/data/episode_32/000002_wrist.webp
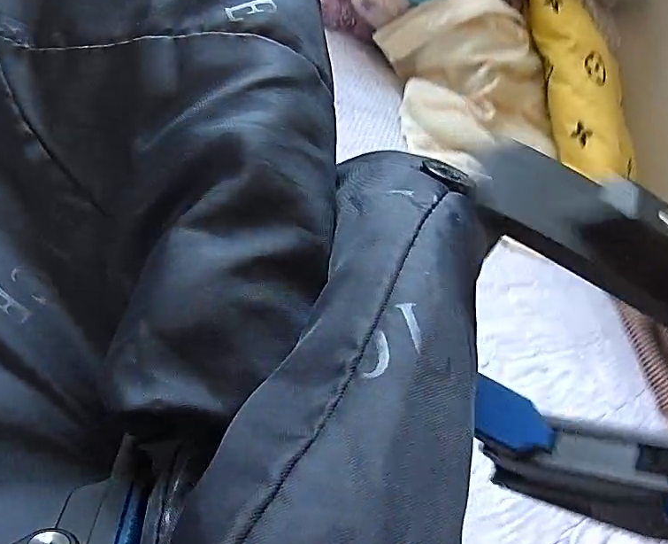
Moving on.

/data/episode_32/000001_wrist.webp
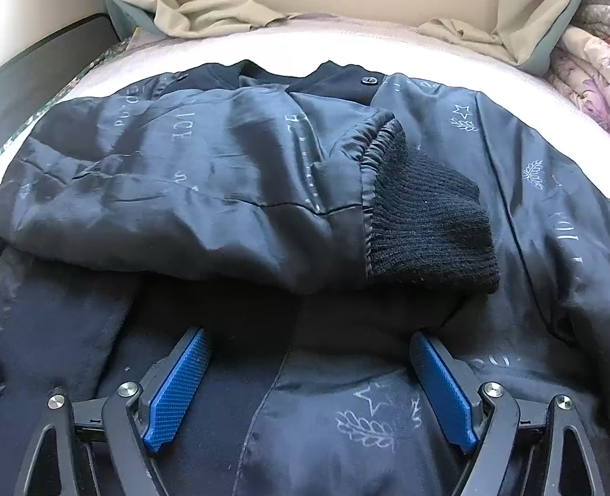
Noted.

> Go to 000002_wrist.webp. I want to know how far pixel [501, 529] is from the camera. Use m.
about 0.342m
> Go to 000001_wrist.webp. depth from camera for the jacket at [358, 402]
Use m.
about 0.081m
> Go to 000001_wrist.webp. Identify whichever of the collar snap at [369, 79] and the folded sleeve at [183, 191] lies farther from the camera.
the collar snap
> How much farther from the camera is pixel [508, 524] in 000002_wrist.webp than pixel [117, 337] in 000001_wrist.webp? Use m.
0.253m
